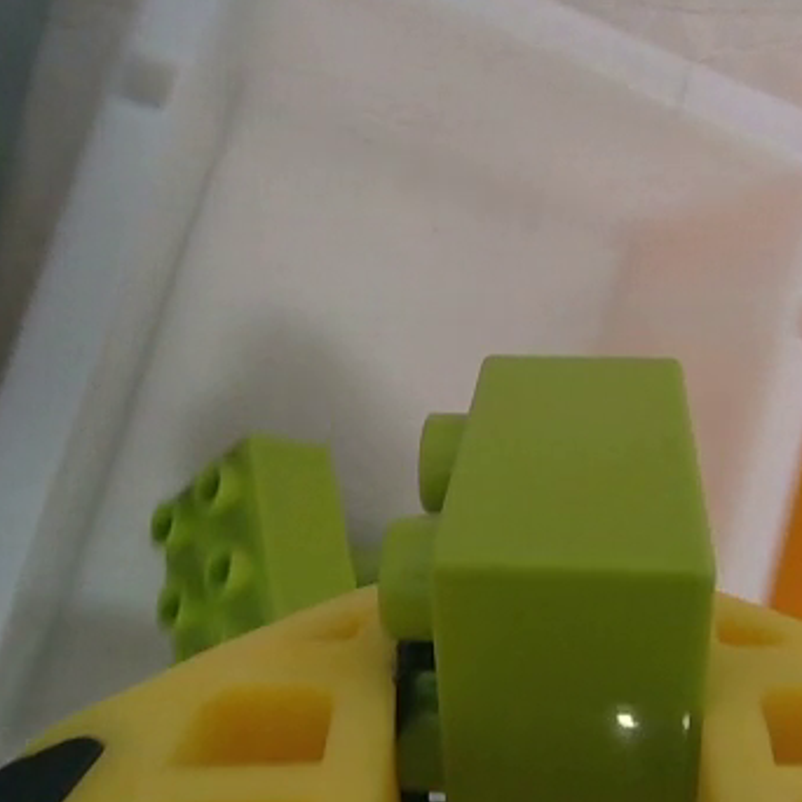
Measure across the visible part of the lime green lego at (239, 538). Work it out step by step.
Real size ≈ 3.3 cm
Edges: (168, 568), (339, 497)
Apparent size = sqrt((339 - 168)^2 + (568 - 497)^2) = 185 px
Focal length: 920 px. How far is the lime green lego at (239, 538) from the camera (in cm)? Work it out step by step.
Distance from the camera = focal length * real size / apparent size = 920 * 3.3 / 185 = 16.4 cm
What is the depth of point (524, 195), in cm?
21.9
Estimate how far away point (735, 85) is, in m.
0.154
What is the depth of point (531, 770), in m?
0.065
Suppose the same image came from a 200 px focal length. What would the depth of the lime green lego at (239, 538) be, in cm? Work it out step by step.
Distance from the camera = focal length * real size / apparent size = 200 * 3.3 / 185 = 3.6 cm
